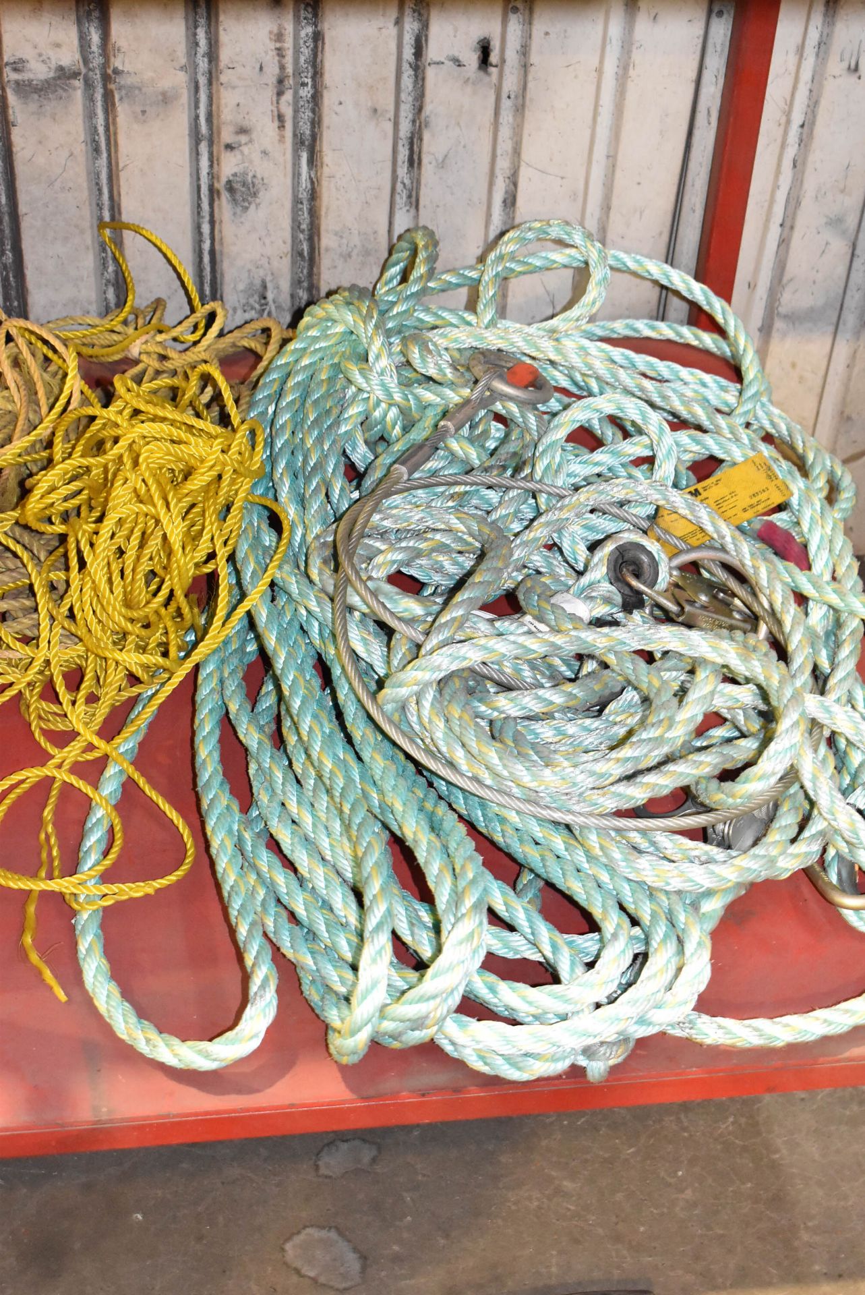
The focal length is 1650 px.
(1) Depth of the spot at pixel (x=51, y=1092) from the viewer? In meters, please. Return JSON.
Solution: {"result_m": 1.30}
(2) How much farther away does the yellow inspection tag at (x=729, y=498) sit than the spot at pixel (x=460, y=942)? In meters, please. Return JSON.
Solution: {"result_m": 0.24}
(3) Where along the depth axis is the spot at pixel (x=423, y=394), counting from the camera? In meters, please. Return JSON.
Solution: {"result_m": 1.51}
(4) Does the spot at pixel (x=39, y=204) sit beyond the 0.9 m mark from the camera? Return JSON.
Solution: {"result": true}
